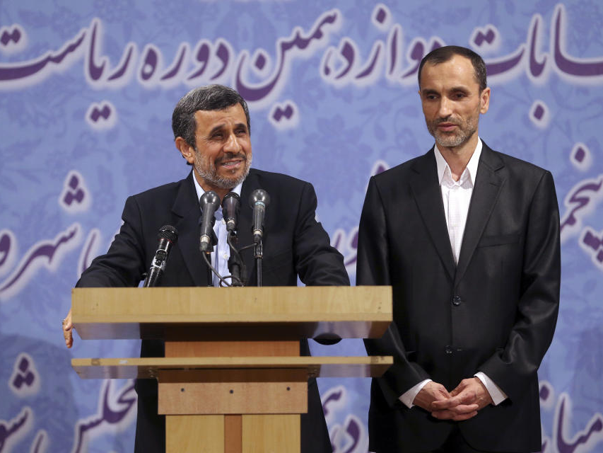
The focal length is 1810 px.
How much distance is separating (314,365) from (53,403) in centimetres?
370

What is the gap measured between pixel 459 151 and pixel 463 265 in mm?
480

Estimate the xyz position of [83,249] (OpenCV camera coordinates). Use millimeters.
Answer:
(-924, 97, 7682)

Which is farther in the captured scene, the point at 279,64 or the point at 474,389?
the point at 279,64

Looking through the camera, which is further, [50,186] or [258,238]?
[50,186]

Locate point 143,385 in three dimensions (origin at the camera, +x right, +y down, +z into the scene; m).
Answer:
(-0.46, 0.47, 5.33)

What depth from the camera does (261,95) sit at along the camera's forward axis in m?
7.76

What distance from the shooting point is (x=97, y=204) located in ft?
25.3

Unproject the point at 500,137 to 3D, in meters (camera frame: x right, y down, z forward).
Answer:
(0.84, -0.37, 7.64)

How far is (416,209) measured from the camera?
554 cm

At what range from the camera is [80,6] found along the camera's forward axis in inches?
312

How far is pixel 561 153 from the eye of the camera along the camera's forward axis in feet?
24.9

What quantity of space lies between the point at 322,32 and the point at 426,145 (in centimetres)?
68

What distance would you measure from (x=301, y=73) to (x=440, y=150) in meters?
2.17

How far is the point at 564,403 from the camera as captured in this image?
7.41 metres

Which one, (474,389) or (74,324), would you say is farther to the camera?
(474,389)

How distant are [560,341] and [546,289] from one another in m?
2.26

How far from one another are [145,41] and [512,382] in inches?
131

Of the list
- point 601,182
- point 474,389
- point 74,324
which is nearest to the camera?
point 74,324

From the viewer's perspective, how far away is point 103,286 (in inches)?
197

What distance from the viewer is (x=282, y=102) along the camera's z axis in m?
7.75

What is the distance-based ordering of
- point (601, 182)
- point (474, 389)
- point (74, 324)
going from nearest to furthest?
point (74, 324) → point (474, 389) → point (601, 182)

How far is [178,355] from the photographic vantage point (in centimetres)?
420
